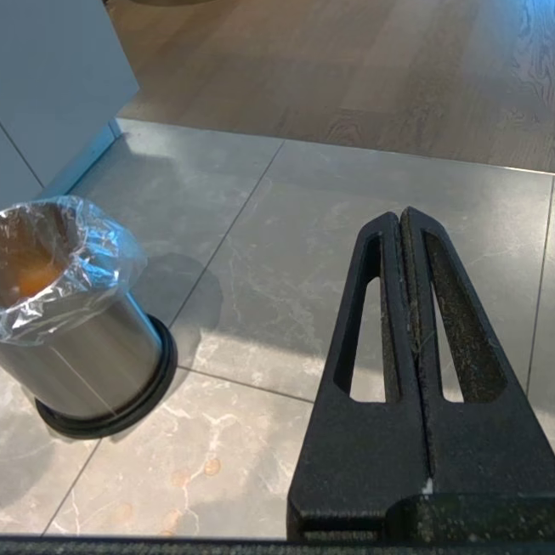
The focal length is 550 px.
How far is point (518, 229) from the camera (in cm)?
100.0
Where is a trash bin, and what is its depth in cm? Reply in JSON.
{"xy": [35, 271], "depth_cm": 76.9}
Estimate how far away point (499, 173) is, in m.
1.098
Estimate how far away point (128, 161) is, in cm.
122.7
